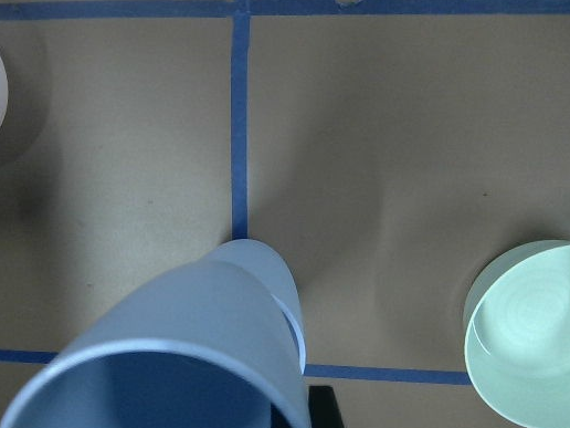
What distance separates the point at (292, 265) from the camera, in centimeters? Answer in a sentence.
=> The point at (292, 265) lies at roughly 34.0 cm from the camera.
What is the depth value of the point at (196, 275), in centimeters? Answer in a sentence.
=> The camera sees the point at (196, 275) at a depth of 19.0 cm.
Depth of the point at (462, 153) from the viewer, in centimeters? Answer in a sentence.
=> The point at (462, 153) appears at a camera distance of 31.6 cm.
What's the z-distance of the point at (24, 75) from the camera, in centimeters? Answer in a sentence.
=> The camera sees the point at (24, 75) at a depth of 31.7 cm.
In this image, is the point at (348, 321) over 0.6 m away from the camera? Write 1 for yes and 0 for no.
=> 0
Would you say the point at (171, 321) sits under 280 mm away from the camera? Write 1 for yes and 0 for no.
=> 1
